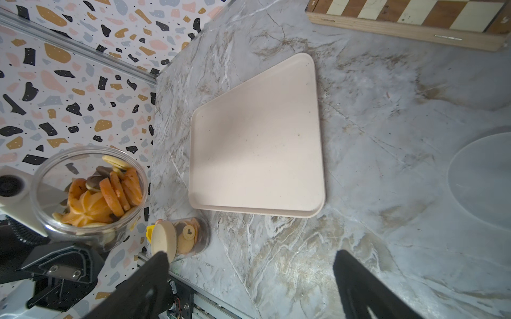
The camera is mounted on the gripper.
distance camera to the tray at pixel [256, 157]: 36.8 cm
hand lateral shift for the wooden chessboard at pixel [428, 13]: Right by 19.3 cm
end effector advance needed to reach the wooden chessboard: 18.1 cm
the beige lid at pixel [164, 238] lateral side vs the fingertips: Left
